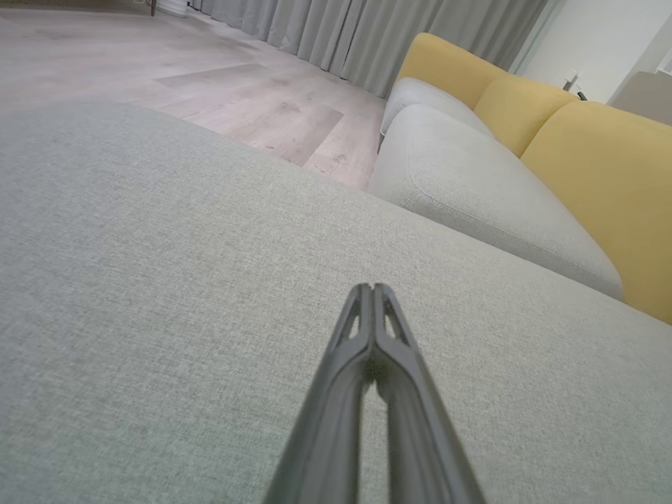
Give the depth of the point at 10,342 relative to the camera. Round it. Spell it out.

Six inches.

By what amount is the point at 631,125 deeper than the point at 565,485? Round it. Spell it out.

Thirty inches.

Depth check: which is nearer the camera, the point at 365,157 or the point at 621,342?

The point at 621,342.

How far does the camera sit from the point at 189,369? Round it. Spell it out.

Six inches.

